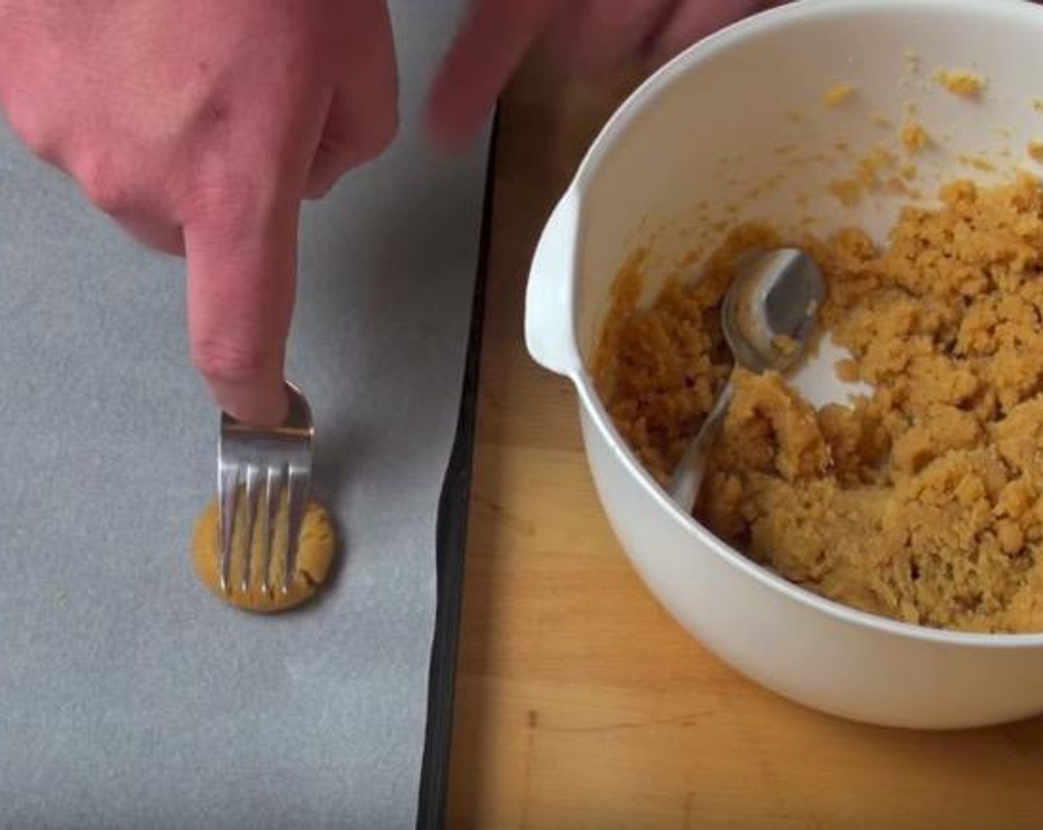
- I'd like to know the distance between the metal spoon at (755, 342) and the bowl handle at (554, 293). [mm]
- 116 mm
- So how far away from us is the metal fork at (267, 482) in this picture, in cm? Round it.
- 64 cm
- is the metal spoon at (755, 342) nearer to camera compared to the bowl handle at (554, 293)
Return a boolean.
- false
